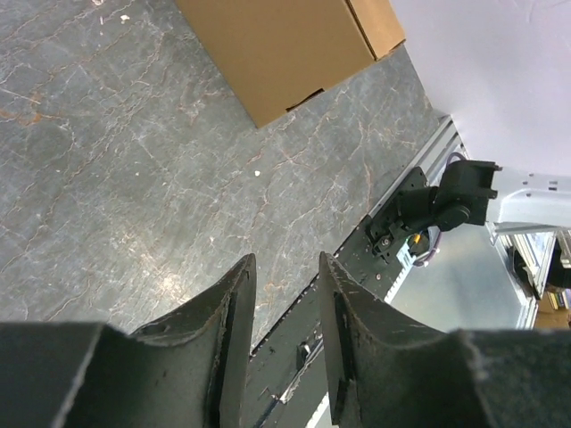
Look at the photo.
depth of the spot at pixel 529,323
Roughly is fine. approx. 0.88 m
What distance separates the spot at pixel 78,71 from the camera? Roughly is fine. approx. 0.31 m
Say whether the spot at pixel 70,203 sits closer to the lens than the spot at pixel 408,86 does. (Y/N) Y
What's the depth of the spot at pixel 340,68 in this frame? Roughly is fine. approx. 0.30 m
